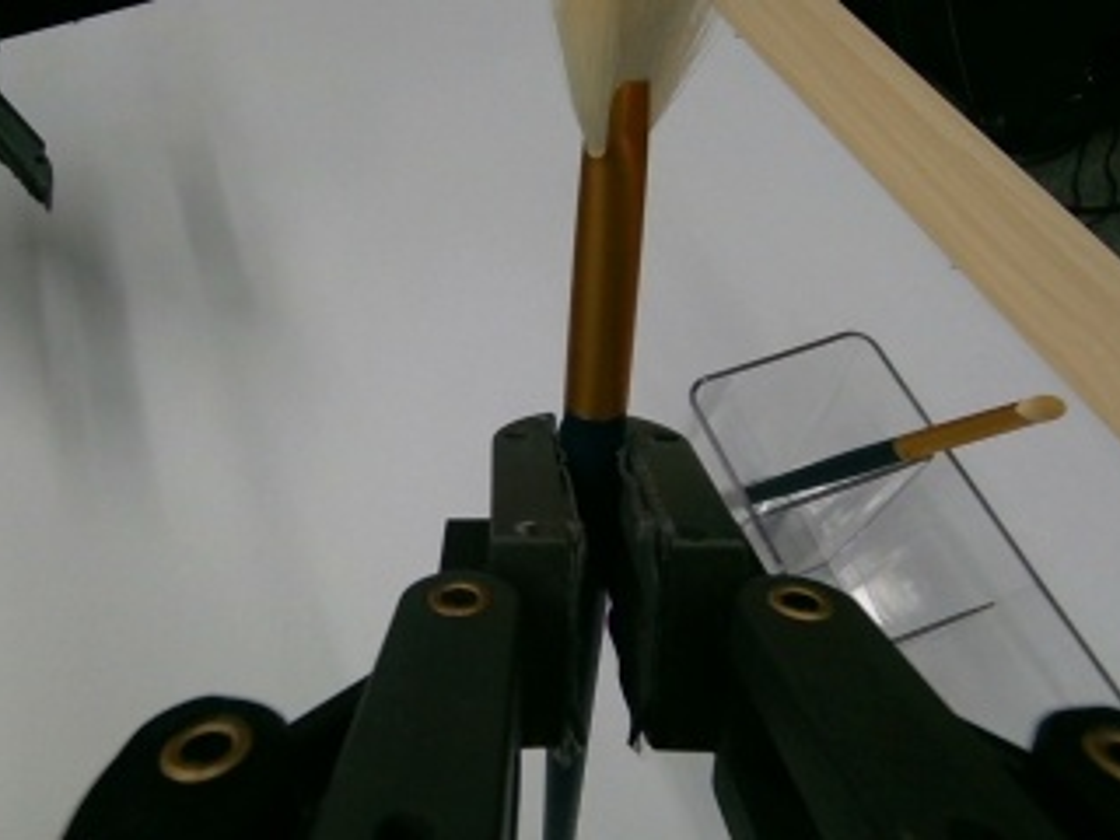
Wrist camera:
<question>In the camera's view, should the gripper head right or left to get from the gold ferrule near (614, 173) to the paintbrush near (866, 463)? Return JSON.</question>
<answer>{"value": "right"}</answer>
<question>To keep the gold ferrule near (614, 173) from colliding with the paintbrush near (866, 463), which sideways direction in the image should it not be moved, right or left? Return JSON.</question>
<answer>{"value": "right"}</answer>
<question>With image rows numbered from the top starting at zero, is the row number of the paintbrush near (866, 463) larger than that of the gold ferrule near (614, 173)? Return JSON.</question>
<answer>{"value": "yes"}</answer>
<question>Is `depth(the paintbrush near (866, 463)) - depth(the gold ferrule near (614, 173))` negative or positive? Return JSON.</question>
<answer>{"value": "positive"}</answer>
